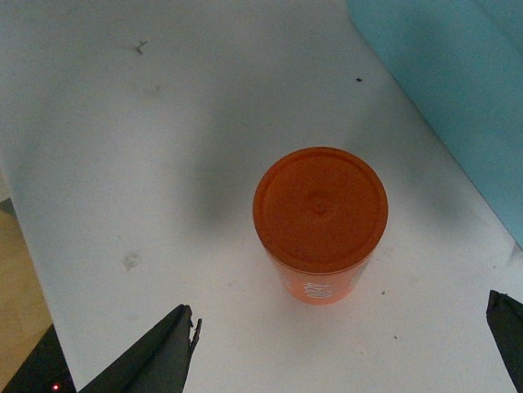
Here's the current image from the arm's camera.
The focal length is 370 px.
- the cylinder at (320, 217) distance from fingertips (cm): 3.2
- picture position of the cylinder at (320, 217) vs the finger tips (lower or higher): higher
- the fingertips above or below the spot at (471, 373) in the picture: above
